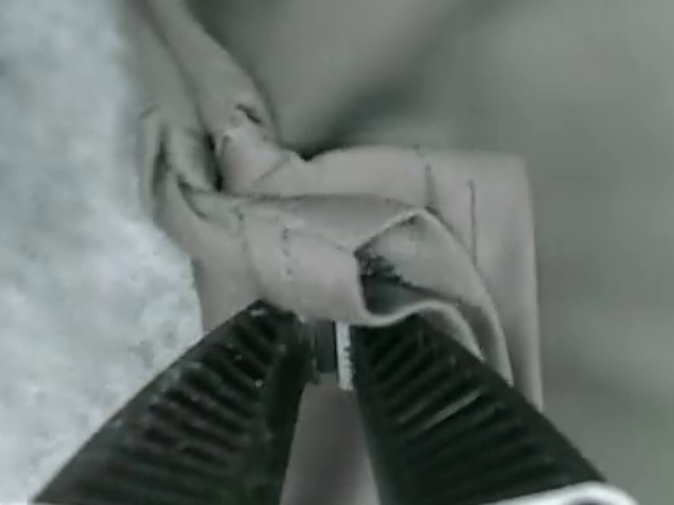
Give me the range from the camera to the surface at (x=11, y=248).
14.6 cm
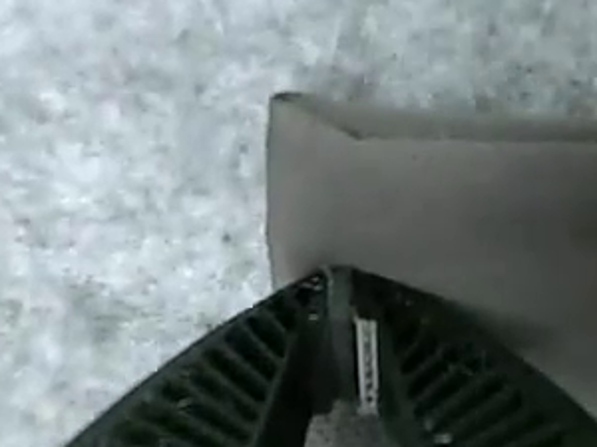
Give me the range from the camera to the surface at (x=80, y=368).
13.2 cm
